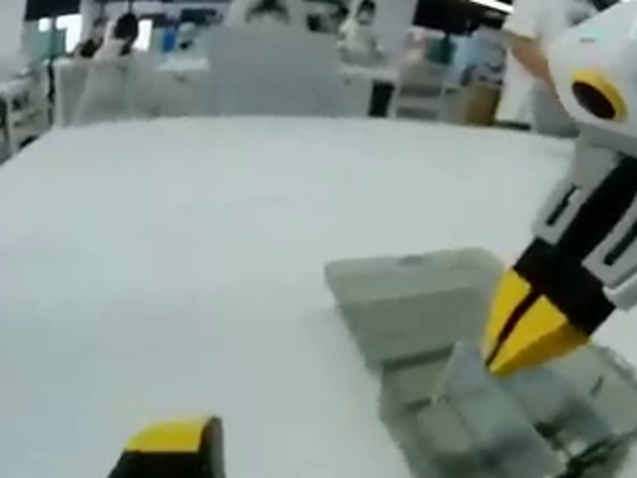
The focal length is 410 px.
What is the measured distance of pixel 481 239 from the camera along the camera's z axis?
0.503 m

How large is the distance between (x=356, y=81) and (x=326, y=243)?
2685mm

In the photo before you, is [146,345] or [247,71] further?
[247,71]

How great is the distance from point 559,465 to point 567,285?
97mm

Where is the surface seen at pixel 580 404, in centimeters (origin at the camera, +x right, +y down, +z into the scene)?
(19.3, 13.1, 24.5)

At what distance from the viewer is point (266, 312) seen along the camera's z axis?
0.359 metres

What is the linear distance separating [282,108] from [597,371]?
120.9 cm

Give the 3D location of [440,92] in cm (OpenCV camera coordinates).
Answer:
(95.7, -122.4, 310.3)

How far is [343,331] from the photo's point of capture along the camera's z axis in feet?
1.108

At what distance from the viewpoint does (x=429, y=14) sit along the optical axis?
3533mm

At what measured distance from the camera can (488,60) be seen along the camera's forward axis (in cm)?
322.2

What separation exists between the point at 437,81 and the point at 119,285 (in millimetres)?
3200

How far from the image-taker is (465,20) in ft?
11.486

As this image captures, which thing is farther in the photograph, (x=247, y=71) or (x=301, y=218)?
(x=247, y=71)

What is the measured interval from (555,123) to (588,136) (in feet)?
4.945

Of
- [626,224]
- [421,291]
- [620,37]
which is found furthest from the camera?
[421,291]

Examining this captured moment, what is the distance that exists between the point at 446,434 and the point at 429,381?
0.142 feet

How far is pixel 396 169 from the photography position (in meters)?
0.752

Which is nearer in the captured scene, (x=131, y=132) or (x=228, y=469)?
(x=228, y=469)

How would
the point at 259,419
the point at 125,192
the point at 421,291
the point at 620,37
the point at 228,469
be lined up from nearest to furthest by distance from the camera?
the point at 620,37 < the point at 228,469 < the point at 259,419 < the point at 421,291 < the point at 125,192

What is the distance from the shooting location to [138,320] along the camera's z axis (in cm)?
33.9

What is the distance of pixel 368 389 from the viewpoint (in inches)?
11.04

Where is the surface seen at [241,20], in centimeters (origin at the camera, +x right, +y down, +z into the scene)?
(-56.2, -132.2, 224.6)
